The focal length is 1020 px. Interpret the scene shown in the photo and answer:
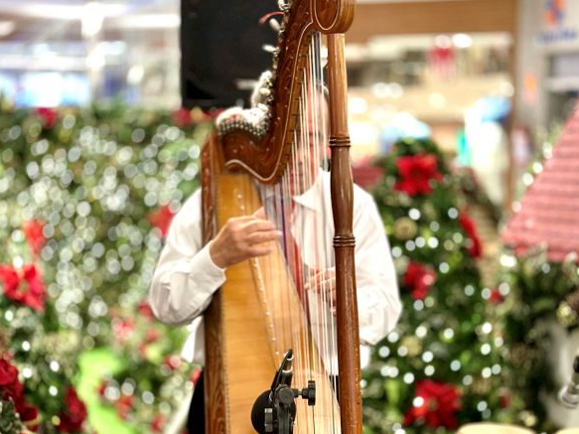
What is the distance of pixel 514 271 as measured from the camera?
4.48 m

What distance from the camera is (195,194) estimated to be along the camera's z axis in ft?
9.46

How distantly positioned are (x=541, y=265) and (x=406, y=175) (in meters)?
0.71

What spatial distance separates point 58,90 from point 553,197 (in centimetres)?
582

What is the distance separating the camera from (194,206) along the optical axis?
2.84m

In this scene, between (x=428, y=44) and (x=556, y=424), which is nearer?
(x=556, y=424)

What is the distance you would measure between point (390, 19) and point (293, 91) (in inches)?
319

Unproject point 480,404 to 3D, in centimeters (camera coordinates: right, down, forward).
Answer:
(82, 81, 439)

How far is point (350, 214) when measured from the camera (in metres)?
1.78

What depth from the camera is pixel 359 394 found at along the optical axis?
69.7 inches

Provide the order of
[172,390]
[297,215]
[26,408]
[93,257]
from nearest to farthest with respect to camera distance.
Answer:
[297,215] < [26,408] < [172,390] < [93,257]

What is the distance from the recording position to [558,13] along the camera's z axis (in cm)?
837

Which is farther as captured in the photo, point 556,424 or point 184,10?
point 556,424

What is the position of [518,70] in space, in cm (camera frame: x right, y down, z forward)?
(214, -137, 946)

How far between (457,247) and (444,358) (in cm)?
49

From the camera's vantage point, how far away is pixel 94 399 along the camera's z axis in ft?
17.4

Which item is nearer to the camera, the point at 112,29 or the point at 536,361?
the point at 536,361

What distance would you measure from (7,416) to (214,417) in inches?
21.2

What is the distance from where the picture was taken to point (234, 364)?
252 centimetres

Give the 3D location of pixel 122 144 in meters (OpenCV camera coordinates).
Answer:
(-1.08, -0.47, 6.62)

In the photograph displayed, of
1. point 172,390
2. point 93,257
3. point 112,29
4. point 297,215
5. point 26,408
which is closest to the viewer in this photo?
point 297,215

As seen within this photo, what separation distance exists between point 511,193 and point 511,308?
551 centimetres

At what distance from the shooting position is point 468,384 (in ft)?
14.5
